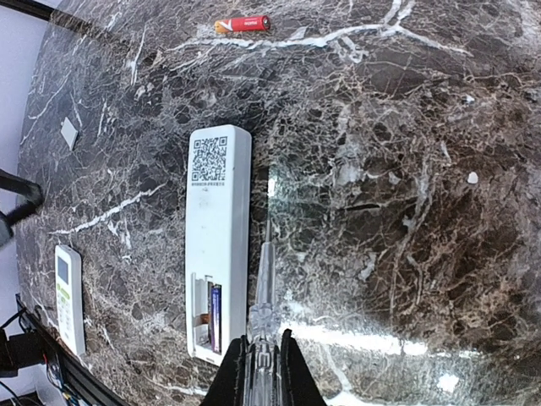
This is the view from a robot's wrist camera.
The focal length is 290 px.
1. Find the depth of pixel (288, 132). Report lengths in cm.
16.4 cm.
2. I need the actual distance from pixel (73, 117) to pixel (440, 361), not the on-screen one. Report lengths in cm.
44.0 cm.
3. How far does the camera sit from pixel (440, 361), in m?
0.116 m.
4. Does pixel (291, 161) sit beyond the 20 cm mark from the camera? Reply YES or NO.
NO.
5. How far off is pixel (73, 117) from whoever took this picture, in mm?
314 mm.
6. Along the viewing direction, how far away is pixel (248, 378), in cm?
6.7 cm.
